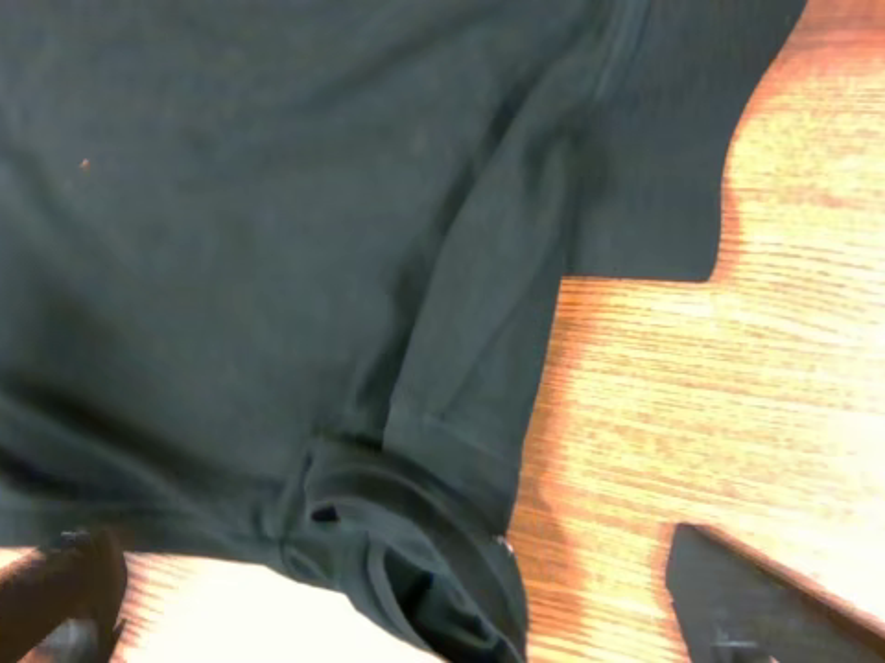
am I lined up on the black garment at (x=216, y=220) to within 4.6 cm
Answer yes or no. No
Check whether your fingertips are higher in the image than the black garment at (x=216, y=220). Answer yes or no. No
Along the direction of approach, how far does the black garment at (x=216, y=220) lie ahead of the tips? Roughly 22.9 cm
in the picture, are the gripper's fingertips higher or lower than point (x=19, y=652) Higher
